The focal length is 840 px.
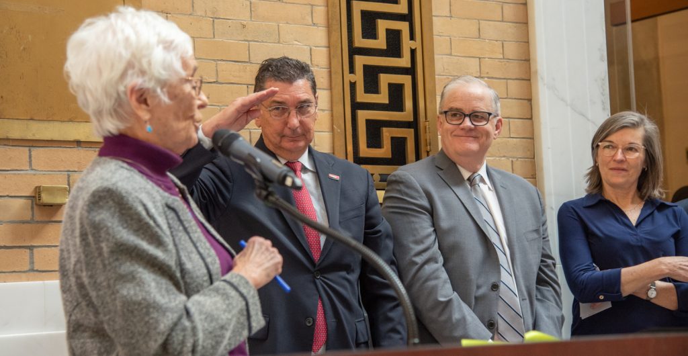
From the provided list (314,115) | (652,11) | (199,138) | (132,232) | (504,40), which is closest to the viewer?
(132,232)

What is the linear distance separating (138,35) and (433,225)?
156 cm

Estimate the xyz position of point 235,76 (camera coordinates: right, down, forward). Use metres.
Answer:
(-0.44, -0.42, 3.43)

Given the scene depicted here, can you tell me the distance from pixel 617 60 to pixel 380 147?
1.46 m

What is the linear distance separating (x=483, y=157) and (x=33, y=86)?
5.54ft

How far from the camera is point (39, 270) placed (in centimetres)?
305

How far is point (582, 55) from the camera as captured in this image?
13.5 ft

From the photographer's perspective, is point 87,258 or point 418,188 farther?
point 418,188

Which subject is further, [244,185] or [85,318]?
[244,185]

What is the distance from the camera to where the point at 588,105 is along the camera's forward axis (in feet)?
13.4

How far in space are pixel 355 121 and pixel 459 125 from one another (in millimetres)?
637

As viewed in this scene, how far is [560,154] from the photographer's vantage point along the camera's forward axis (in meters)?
4.02

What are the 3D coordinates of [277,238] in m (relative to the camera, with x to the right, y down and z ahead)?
(-0.21, 0.19, 2.62)

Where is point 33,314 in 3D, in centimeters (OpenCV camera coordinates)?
(-111, 49, 301)

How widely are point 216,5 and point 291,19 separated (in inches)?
12.9

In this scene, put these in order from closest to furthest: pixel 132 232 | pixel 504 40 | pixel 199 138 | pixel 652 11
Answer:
1. pixel 132 232
2. pixel 199 138
3. pixel 504 40
4. pixel 652 11

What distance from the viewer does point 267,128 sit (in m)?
2.82

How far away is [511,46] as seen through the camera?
4.04 meters

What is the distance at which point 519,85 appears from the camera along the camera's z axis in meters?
4.04

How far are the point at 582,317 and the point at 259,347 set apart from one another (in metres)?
1.42

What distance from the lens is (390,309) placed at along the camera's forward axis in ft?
9.20

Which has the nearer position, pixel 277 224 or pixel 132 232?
pixel 132 232

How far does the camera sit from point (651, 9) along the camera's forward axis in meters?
5.38
